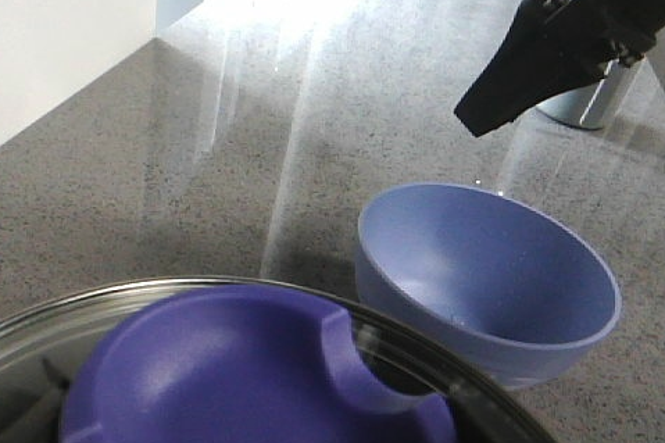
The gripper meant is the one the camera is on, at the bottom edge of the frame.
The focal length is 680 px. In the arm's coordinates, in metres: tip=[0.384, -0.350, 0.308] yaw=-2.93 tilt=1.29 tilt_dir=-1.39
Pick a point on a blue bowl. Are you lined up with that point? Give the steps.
Blue bowl: pixel (461, 263)
Spot straight below the gripper: (268, 440)
Offset right in the image ≈ 0.154 m
Offset up in the image ≈ 0.278 m
Image right, in the arm's axes = (cos(yaw), sin(yaw)) = (cos(-2.93), sin(-2.93)) = (-0.978, -0.210)
Image up, in the arm's axes = (-sin(yaw), cos(yaw)) = (0.210, -0.978)
Move = offset right × image right + offset up × image up = 0.154 × (-0.978, -0.210) + 0.278 × (0.210, -0.978) = (-0.092, -0.304) m
Target = tip + move = (0.384, -0.350) + (-0.092, -0.304) = (0.292, -0.654) m
Length of the move = √((-0.092)² + (-0.304)²) = 0.318 m
Lined up (within 0.02 m)? 0.318 ≥ 0.02, so no
